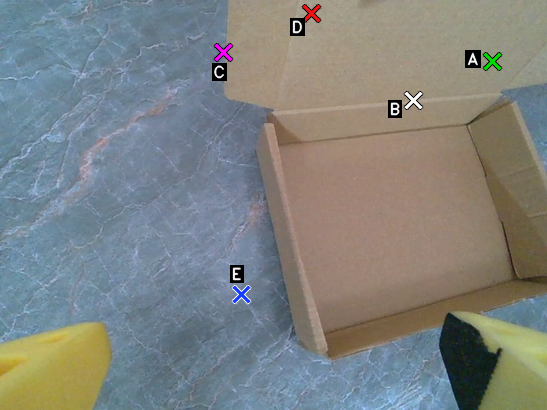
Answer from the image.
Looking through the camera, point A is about 22.5 centimetres away.
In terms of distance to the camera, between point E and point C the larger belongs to point C.
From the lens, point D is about 15.6 centimetres away.
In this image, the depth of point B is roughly 24.4 centimetres.
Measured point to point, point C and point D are 11.9 centimetres apart.
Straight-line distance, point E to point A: 23.0 centimetres.
